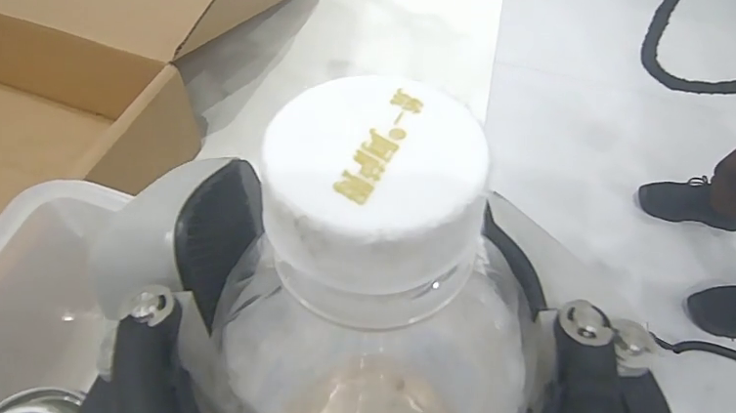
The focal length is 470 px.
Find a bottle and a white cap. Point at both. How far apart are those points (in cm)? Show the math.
Bottle: at (374, 350), depth: about 8.9 cm
White cap: at (374, 171), depth: about 7.8 cm
Difference across the image: about 3.4 cm
Depth difference = 8.9 - 7.8 = 1.1 cm
Straight-line distance = sqrt(difference across the image^2 + depth difference^2) = sqrt(3.4^2 + 1.1^2) = 3.6 cm
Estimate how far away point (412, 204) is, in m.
0.074
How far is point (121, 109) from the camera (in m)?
0.298
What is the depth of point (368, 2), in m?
0.414
